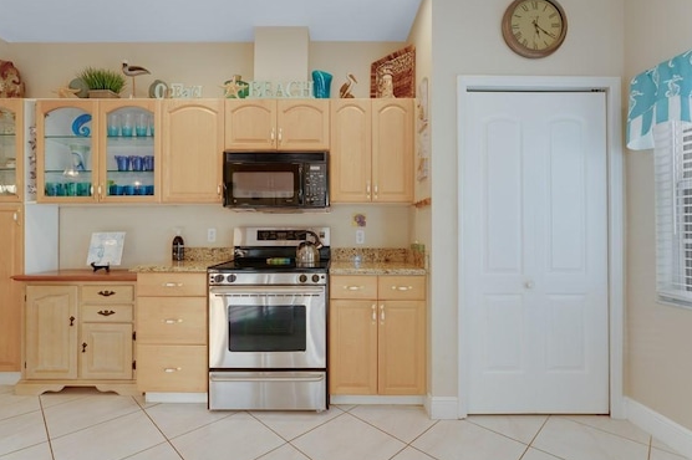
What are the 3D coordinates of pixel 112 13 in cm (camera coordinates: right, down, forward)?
(-178, -166, 266)

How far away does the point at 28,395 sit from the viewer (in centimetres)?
257

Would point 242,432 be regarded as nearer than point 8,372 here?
Yes

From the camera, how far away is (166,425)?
2221 mm

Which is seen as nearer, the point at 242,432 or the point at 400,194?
the point at 242,432

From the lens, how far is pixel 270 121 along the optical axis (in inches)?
107

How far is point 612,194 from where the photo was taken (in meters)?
2.33

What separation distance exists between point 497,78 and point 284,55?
1.64 m

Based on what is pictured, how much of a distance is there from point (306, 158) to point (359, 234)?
0.82 metres

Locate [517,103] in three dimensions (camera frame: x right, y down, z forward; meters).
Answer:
(1.10, -0.81, 2.33)

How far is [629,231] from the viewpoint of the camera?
7.64ft

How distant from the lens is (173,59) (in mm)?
3106

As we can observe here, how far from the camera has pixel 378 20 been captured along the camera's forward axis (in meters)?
2.80

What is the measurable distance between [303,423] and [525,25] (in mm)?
2895

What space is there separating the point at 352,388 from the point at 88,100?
294 cm

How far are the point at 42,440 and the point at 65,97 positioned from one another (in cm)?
242

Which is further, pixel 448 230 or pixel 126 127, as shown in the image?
pixel 126 127

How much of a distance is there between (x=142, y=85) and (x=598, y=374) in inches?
162

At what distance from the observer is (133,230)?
3.11 m

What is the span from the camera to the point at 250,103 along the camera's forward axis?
2.72 m

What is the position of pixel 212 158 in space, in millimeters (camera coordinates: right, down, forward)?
(-1033, -553, 2734)
